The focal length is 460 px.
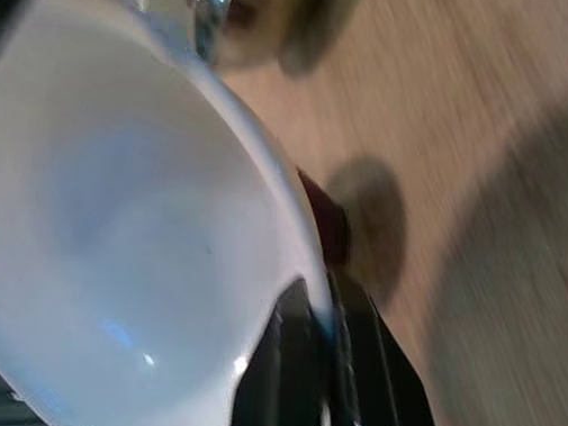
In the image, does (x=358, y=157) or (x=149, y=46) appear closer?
(x=149, y=46)

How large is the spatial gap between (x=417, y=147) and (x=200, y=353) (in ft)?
0.464

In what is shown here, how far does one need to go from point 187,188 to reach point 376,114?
14.5 centimetres

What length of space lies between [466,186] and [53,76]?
16.1cm

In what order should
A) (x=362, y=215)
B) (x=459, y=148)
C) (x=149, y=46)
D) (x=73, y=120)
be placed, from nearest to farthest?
(x=149, y=46), (x=73, y=120), (x=459, y=148), (x=362, y=215)

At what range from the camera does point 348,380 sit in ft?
0.233

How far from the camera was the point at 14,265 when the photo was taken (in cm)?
16.3

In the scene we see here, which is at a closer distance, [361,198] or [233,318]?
[233,318]

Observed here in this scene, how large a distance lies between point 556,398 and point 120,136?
0.555 ft

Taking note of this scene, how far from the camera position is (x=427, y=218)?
0.718 feet

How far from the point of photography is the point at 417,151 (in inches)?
8.79

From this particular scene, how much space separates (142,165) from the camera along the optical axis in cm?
14.4

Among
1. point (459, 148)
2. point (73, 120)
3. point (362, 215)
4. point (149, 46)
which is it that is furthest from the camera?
point (362, 215)

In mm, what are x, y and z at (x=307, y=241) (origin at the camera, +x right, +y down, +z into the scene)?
(5, 5, 88)

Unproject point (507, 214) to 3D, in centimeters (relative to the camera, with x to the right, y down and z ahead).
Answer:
(8.8, 0.0, 17.8)

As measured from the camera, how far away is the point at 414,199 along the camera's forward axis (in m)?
0.227

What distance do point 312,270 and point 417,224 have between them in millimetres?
150

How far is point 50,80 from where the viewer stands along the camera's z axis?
125 millimetres

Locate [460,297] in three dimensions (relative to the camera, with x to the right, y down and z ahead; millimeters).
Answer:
(79, 37, 201)

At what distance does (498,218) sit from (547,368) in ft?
0.190

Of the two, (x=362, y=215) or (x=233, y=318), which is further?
(x=362, y=215)

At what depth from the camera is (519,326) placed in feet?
0.567

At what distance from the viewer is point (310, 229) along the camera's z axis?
8.8 centimetres
